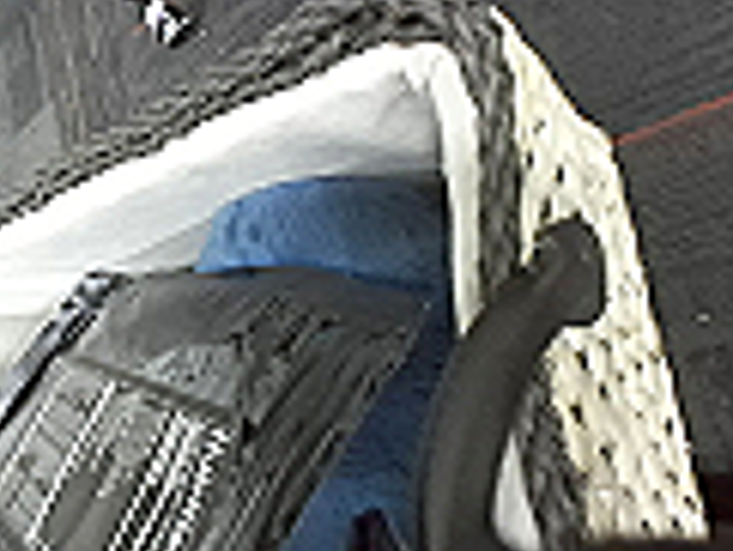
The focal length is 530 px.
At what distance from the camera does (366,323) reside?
0.161 m

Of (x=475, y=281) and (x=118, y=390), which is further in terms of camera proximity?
(x=118, y=390)

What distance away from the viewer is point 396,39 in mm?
132

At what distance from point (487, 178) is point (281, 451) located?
8.7 cm

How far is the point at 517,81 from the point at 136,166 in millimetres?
136

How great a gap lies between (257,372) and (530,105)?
4.15 inches

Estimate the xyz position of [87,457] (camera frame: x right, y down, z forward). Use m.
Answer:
(-0.092, 0.060, 0.166)

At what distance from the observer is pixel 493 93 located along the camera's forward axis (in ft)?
0.420

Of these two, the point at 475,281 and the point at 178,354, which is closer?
the point at 475,281

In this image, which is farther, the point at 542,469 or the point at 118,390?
the point at 118,390

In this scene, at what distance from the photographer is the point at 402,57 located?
0.133 meters

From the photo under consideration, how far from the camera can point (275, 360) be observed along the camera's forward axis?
0.156m

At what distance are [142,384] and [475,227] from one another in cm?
12.2

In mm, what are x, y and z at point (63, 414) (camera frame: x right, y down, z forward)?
(-112, 52, 185)

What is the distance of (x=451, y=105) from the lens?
12.6 cm

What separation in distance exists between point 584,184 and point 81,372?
0.636 ft

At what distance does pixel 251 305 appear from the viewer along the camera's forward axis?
177mm

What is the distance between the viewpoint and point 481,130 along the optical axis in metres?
0.129

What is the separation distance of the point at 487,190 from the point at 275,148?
0.080m

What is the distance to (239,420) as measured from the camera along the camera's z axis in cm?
14.8

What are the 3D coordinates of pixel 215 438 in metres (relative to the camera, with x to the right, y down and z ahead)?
(-0.043, 0.047, 0.147)
